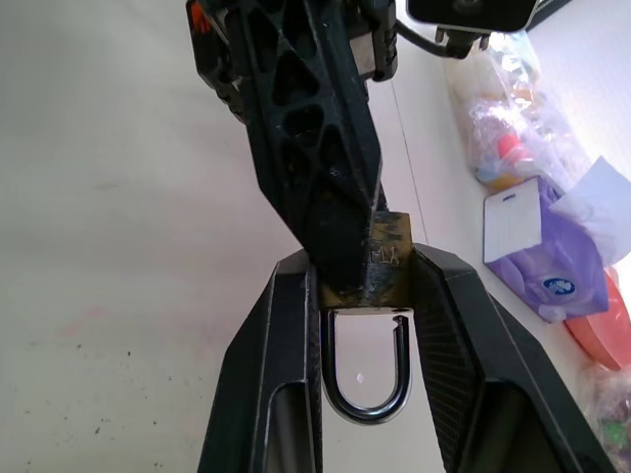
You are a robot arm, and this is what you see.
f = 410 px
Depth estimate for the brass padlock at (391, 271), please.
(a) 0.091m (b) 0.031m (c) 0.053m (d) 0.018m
a
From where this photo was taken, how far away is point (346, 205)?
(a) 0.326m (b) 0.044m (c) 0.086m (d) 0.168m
c
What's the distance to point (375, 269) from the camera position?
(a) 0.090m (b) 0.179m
a
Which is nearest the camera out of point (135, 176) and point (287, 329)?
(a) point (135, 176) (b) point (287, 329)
b
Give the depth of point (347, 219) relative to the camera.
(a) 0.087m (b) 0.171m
a
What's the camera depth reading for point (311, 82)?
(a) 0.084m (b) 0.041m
a
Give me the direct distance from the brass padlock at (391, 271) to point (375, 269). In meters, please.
0.004m
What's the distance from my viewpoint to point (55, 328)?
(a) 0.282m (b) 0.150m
b
